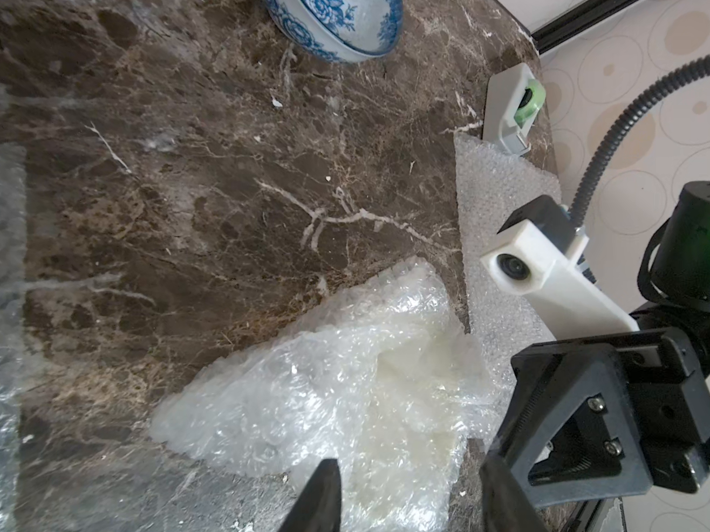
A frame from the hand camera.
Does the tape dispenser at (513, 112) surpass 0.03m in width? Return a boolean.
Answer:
true
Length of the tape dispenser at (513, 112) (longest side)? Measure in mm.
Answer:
111mm
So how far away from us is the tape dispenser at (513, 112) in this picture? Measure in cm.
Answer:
45.2cm
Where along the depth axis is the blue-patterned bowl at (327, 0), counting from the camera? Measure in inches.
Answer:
10.8in
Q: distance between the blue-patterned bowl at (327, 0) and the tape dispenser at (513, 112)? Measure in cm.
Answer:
26.2cm
